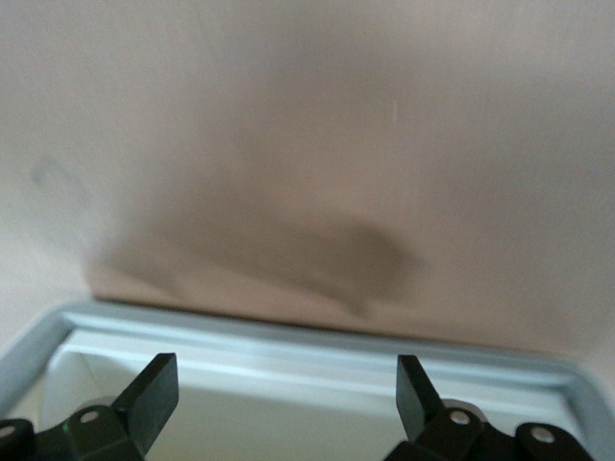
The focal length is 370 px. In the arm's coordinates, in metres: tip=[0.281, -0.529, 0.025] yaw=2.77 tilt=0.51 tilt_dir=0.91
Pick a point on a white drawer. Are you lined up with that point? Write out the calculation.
White drawer: pixel (317, 341)
Spot straight below the gripper: (301, 315)
Gap right in the picture: about 0.011 m
Gap up in the picture: about -0.008 m
Picture right, in the arm's axes = (cos(yaw), sin(yaw)) = (cos(2.77), sin(2.77)) = (-0.932, 0.363)
Picture up, in the arm's axes = (-sin(yaw), cos(yaw)) = (-0.363, -0.932)
Move = gap right * picture right + gap up * picture up = 0.011 * (-0.932, 0.363) + (-0.008) * (-0.363, -0.932) = (-0.007, 0.011) m
New position = tip + move = (0.281, -0.529) + (-0.007, 0.011) = (0.274, -0.518) m
Distance to move = sqrt((-0.007)^2 + 0.011^2) = 0.013 m
Lined up (within 0.02 m)? 0.013 < 0.02, so yes
